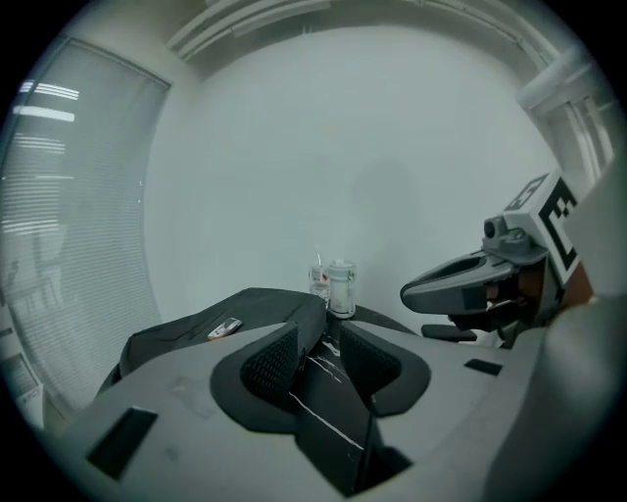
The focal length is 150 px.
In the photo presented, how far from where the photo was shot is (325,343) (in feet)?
1.07

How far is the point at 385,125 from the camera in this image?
1.691 ft

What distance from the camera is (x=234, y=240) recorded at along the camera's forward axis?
738 mm

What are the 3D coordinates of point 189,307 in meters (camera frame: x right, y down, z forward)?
(-0.940, 0.426, 0.868)

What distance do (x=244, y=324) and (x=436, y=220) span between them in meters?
0.74

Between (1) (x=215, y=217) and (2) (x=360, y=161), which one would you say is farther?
(1) (x=215, y=217)

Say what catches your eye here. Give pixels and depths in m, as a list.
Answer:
- bag [226, 320]: 0.276 m

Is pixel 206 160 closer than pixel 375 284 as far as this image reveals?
No

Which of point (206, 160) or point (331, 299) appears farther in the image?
point (206, 160)

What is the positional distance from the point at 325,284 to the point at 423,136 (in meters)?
0.77

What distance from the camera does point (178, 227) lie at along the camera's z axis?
32.13 inches

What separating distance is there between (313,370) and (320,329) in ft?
0.29

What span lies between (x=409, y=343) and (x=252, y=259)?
30.09 inches

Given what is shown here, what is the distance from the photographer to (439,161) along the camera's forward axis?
0.47 m

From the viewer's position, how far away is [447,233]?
19.46 inches

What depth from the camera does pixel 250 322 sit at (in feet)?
0.89

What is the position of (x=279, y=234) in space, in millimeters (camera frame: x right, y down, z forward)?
(-169, -74, 683)

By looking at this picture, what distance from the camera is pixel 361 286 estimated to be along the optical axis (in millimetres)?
609
